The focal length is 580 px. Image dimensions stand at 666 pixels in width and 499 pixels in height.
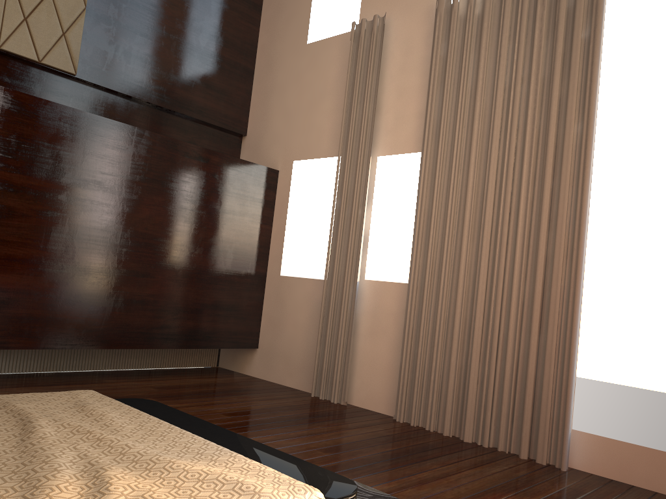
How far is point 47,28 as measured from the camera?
4644 millimetres

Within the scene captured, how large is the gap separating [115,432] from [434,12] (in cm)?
410

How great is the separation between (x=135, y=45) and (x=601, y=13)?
3.85 m

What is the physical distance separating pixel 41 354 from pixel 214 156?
221 centimetres

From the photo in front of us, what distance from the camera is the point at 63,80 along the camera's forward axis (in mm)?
4850

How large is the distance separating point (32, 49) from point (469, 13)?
3431 mm

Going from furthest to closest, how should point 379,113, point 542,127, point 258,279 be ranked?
point 258,279
point 379,113
point 542,127

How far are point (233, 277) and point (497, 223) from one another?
2.54m

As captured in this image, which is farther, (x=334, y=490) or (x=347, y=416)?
(x=347, y=416)

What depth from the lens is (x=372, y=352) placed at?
472cm

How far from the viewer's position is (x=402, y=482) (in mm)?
2946

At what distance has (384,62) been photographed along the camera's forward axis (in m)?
5.04

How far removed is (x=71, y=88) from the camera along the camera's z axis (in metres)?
4.90

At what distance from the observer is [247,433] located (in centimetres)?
357

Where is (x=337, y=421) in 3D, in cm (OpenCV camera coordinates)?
(3, 124, 415)

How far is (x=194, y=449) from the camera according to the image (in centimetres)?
186

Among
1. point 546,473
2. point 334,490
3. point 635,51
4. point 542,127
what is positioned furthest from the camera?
point 635,51

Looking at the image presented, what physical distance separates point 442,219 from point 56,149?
9.49 feet

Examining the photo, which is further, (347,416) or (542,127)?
(347,416)

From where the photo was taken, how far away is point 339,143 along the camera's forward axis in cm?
512

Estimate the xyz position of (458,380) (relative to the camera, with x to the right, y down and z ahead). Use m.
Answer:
(0.90, 0.94, 4.13)

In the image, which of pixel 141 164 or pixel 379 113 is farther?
pixel 379 113

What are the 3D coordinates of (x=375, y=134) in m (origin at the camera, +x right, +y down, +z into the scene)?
(0.37, -0.99, 5.00)
